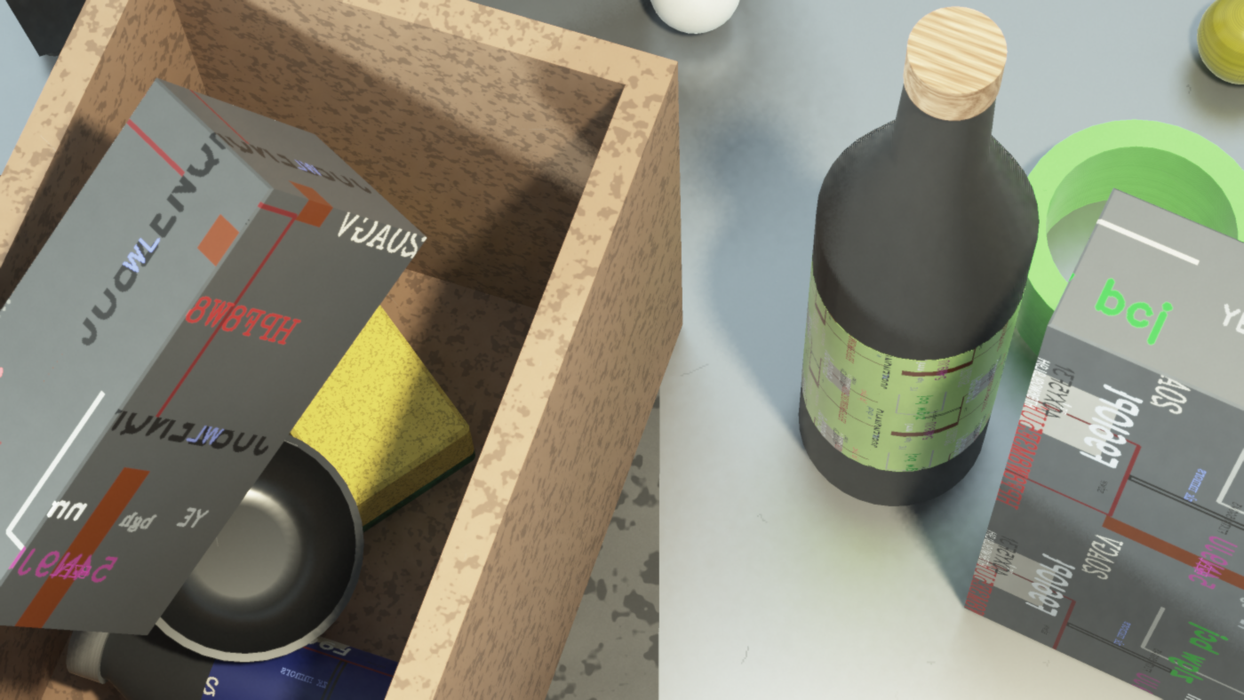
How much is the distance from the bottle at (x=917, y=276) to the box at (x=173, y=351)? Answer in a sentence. The box at (x=173, y=351) lies at a distance from the bottle at (x=917, y=276) of about 24.8 centimetres.
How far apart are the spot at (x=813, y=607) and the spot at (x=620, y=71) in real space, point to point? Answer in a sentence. The spot at (x=813, y=607) and the spot at (x=620, y=71) are 26.0 centimetres apart.
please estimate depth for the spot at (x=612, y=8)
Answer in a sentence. From the look of it, the spot at (x=612, y=8) is 115.5 centimetres from the camera.
